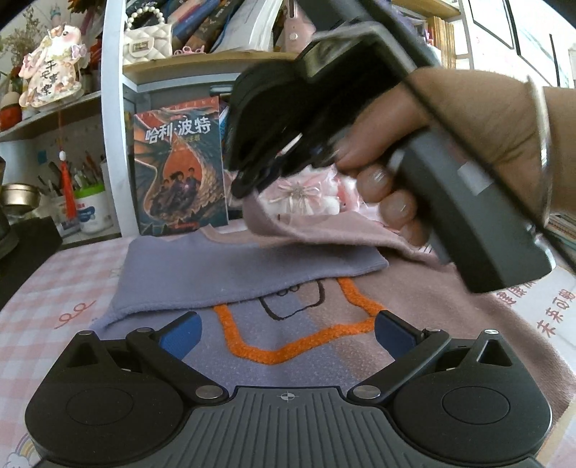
Question: Does point [263, 257] or the white shelf post @ [113, 119] sit farther from the camera?
Answer: white shelf post @ [113, 119]

Question: Roughly how much farther back than point [68, 252] is point [153, 104] (cm)? Round it. Number only.
Answer: 21

Question: Is point [223, 244] less than 18cm out from the lens? Return a boolean.
Answer: false

Question: What's the distance to point [188, 256] from the camera position (cm)? Round it. Number only.
Answer: 32

Question: Report the depth value at the dragon-cover book @ [180, 166]. (in cm) Round it. Number only.
Answer: 42

Question: The white shelf post @ [113, 119] from the dragon-cover book @ [180, 166], distance (cm)? Round it. Number only.
Answer: 16

